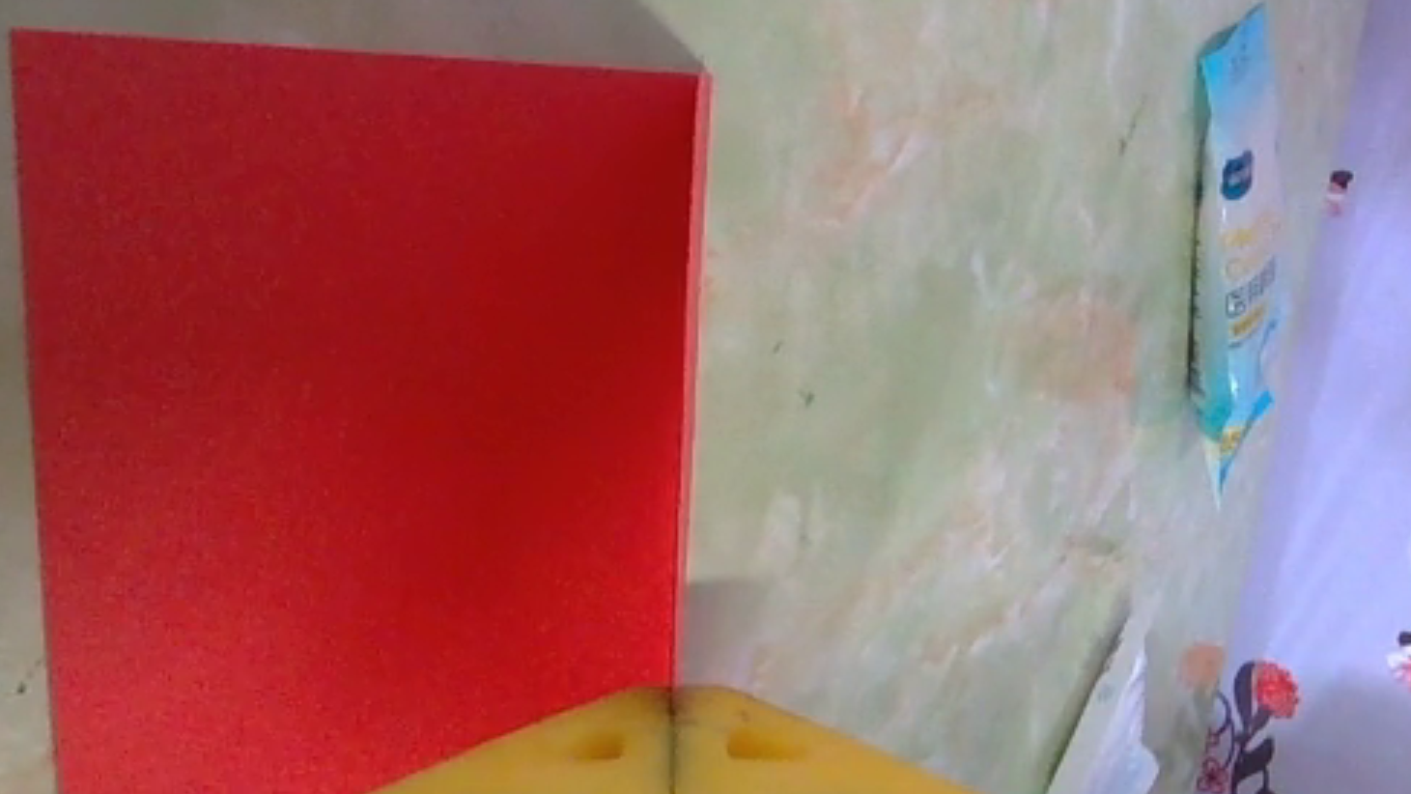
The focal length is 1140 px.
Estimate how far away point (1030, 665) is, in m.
0.34
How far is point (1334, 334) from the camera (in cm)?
65.0
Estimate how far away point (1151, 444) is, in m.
0.41
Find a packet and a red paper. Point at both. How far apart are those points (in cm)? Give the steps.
Packet: pixel (1235, 97), depth ≈ 40.1 cm
Red paper: pixel (360, 305), depth ≈ 12.4 cm
Gap in the image plane ≈ 24.9 cm
Depth gap = 40.1 - 12.4 = 27.7 cm
Distance = sqrt(gap in the image plane^2 + depth gap^2) = sqrt(24.9^2 + 27.7^2) = 37.2 cm
